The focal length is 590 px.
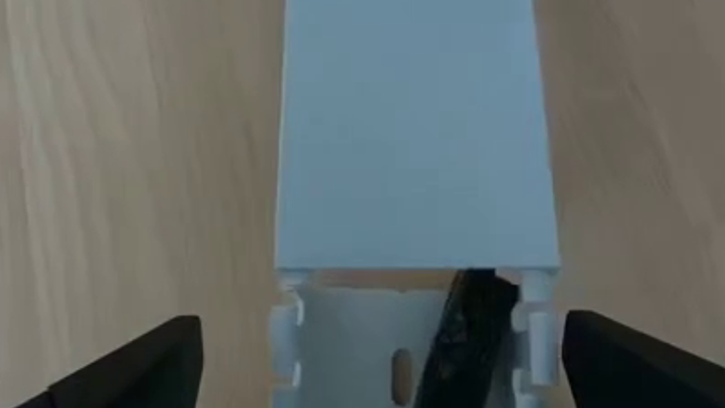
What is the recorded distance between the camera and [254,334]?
15.0 centimetres

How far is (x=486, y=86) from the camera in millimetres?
112

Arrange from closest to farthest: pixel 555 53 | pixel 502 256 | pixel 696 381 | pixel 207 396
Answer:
pixel 696 381 < pixel 502 256 < pixel 207 396 < pixel 555 53

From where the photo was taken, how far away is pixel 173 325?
0.313ft

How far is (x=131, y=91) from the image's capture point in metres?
0.171

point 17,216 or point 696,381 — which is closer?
point 696,381

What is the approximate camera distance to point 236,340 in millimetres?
150

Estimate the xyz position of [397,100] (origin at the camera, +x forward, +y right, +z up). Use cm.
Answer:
(11.2, 0.6, 1.9)

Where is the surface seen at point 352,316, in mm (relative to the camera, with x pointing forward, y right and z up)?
(150, -3, -29)

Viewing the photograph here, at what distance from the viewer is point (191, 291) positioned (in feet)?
0.506

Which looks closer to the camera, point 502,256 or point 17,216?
point 502,256

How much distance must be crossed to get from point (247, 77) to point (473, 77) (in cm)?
8.0

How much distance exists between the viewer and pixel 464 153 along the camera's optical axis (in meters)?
0.108

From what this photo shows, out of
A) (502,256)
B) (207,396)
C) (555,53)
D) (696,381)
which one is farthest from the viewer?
(555,53)

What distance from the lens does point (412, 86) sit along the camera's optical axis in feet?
0.369

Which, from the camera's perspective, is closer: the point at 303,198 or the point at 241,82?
the point at 303,198

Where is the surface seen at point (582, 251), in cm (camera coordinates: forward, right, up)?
(15.3, 5.6, -1.2)

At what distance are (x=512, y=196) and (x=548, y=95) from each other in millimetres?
69

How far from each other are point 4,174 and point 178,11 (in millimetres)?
71

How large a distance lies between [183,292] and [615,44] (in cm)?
13.6

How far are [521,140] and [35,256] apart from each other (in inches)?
5.25

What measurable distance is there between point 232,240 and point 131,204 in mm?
32

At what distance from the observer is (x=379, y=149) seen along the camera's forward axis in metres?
0.109
